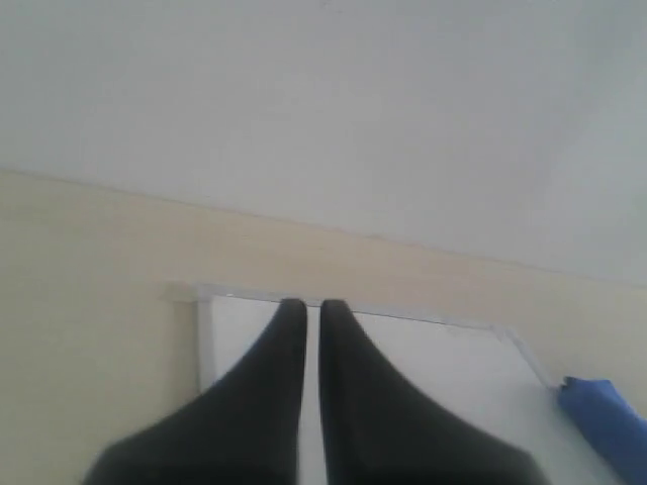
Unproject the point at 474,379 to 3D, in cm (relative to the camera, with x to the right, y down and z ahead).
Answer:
(17.0, 17.7, 55.5)

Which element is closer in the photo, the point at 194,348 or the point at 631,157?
the point at 194,348

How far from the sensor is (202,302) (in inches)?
21.09

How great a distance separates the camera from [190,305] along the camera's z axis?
526 mm

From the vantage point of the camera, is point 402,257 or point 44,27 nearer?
point 44,27

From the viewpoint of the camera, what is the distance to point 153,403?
41.5 cm

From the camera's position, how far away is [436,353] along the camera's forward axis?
576 millimetres

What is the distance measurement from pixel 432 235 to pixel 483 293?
11.6 cm

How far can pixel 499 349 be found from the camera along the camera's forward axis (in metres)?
0.617

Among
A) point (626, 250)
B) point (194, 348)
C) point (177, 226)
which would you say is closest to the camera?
point (194, 348)

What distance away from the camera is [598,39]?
64.6 centimetres

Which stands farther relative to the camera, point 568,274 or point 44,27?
point 568,274

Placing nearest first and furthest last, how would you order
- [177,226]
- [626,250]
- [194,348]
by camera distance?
[194,348] → [177,226] → [626,250]

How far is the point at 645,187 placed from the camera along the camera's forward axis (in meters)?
0.797

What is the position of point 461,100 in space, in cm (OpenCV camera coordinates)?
(18.5, -15.8, 66.0)

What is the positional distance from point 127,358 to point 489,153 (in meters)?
0.538

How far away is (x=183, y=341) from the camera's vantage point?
483mm

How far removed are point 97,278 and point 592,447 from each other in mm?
537

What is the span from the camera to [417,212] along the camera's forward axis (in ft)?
2.462

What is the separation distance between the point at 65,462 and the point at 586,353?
2.025ft

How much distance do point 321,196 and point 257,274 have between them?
162mm

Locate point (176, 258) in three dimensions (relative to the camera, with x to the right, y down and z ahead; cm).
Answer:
(-17.1, 4.5, 58.8)

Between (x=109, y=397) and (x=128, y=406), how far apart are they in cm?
1.8
